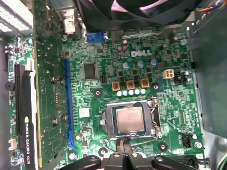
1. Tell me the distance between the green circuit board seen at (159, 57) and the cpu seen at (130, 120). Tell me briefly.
That's roughly 9.0 cm.
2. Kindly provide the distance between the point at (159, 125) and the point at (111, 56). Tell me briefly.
Just about 10.7 cm.
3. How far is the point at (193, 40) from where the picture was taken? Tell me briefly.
18.7 cm from the camera.
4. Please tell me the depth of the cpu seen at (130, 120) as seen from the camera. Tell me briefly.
Close to 17.2 cm.
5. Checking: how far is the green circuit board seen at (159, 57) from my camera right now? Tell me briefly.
18.4 cm from the camera.
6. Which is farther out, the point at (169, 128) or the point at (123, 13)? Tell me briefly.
My answer is the point at (169, 128).
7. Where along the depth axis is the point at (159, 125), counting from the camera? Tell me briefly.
Close to 17.5 cm.
